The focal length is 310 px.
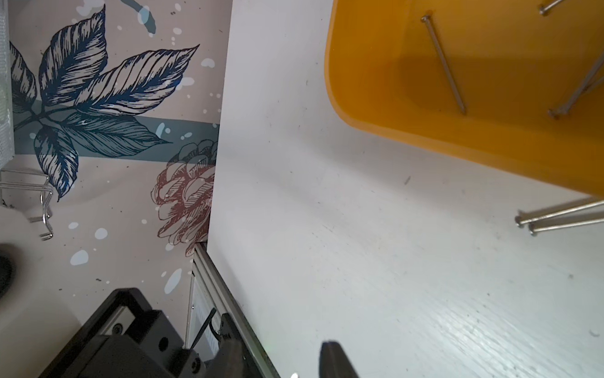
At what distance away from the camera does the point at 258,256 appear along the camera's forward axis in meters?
0.442

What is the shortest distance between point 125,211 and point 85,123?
0.178 meters

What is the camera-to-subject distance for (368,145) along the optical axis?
275 mm

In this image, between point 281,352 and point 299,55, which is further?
point 281,352

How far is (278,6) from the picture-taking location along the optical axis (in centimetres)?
39.7

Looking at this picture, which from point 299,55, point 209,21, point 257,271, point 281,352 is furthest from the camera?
point 209,21

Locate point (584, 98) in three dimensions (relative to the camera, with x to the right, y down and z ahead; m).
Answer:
(0.138, -0.042, 0.161)

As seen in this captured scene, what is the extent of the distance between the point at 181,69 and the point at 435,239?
0.532 m

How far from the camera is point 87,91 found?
500 millimetres

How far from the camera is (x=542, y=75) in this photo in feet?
0.573

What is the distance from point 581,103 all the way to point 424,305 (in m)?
0.147

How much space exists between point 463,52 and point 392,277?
0.161 m

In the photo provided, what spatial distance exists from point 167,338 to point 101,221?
0.538 metres

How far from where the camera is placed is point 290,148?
376 millimetres

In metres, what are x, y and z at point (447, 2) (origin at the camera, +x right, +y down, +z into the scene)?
(0.098, -0.118, 0.214)

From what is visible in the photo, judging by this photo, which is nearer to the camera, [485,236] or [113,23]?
[485,236]

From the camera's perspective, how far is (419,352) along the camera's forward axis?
9.31 inches

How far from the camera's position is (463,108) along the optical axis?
8.10 inches

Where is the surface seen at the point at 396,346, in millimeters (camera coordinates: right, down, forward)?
(74, 116, 253)

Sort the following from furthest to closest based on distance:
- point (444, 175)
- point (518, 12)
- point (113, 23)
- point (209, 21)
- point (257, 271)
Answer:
point (209, 21)
point (113, 23)
point (257, 271)
point (444, 175)
point (518, 12)

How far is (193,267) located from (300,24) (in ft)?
1.826

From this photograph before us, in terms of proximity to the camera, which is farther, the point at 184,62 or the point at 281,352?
the point at 184,62

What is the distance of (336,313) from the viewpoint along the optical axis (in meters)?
0.310
